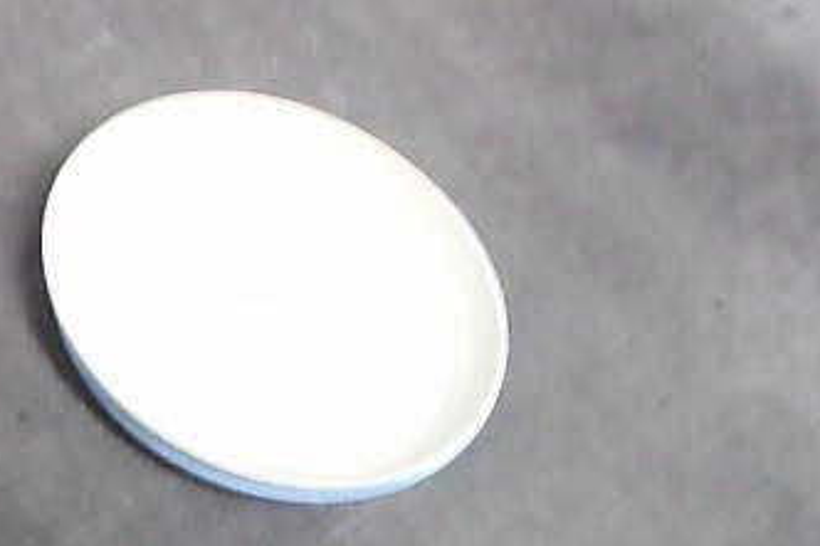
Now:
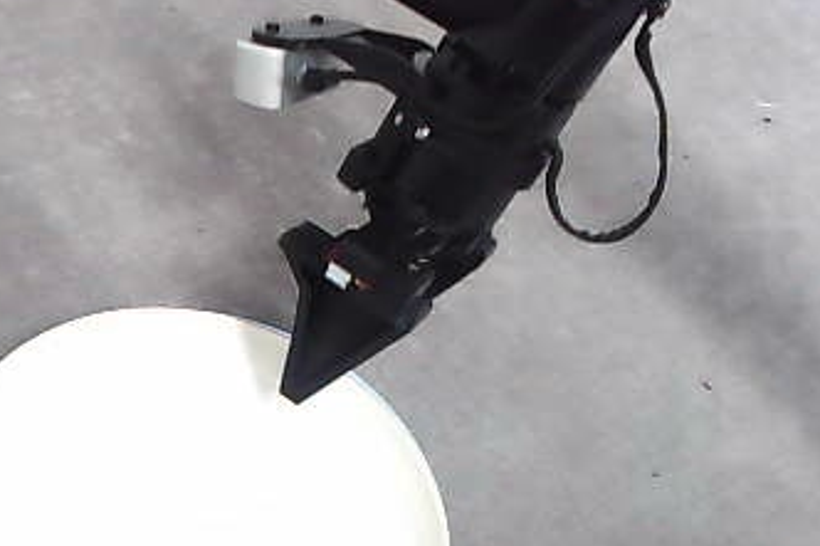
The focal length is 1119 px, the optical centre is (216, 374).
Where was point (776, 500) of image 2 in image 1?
[788, 429]
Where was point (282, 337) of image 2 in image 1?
moved
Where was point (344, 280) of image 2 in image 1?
moved
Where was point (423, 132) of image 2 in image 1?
moved
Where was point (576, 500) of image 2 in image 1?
[583, 433]
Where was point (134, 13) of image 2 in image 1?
out of view
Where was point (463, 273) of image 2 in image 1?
moved
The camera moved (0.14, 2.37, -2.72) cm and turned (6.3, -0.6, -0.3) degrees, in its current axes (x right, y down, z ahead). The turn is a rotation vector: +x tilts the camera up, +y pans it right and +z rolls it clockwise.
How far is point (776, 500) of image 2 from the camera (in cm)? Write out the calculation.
Match in image 1: (788, 429)
Lens distortion: small
With the camera's turn undone = (788, 429) rotated by (-6.3, 0.6, 0.3) degrees = (809, 557)
Parallax in y = 557 − 500 = 57 px
Pixels from centre = 557 − 374 = 183 px
Depth = (focal length × move down − pixels from centre × move ahead) / parallax = (1119 × 2.37 − 183 × (-2.72)) / 57 = (2652.03 − (-497.76)) / 57 = 3149.79 / 57 = 55.3 cm
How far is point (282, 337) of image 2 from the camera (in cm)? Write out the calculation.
Match in image 1: it moved, so can't triangulate
Depth ≈ 52.2 cm
